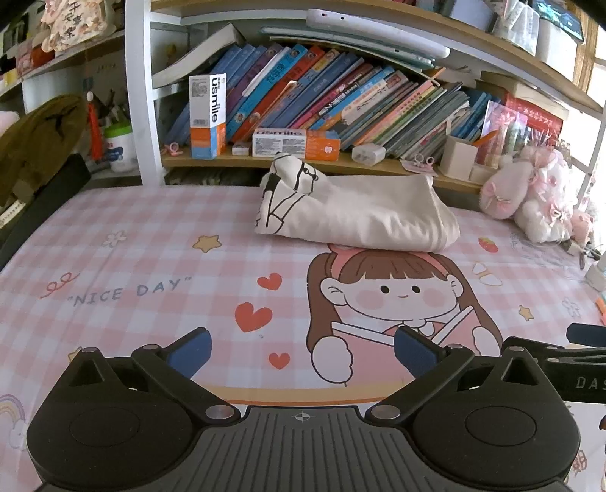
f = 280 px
Q1. which is nearer, point (439, 299) or point (245, 54)
A1. point (439, 299)

Q2. Which object has the greater depth, point (153, 127) or point (146, 373)?
A2. point (153, 127)

Q3. i need the depth for point (275, 368)
[centimetres] Digits only.
A3. 20.9

Q4. Estimate depth: point (122, 232). [centimetres] Digits only.
A4. 33.3

Q5. Let me know the depth of point (213, 113). [centimetres] Digits only.
A5. 38.5

